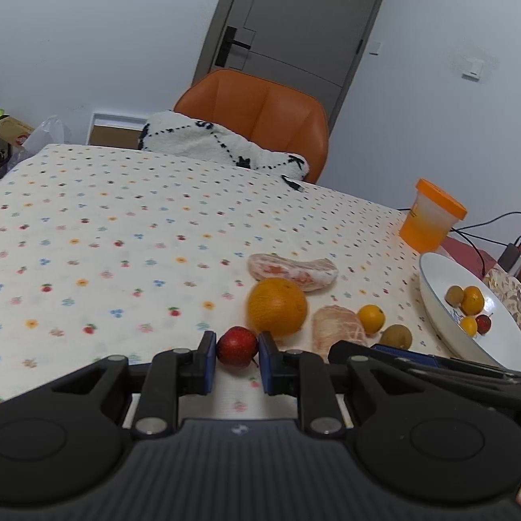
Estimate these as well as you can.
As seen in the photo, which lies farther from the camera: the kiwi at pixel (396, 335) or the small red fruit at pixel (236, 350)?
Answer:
the kiwi
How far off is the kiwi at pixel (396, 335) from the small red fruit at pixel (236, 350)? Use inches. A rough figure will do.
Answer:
5 inches
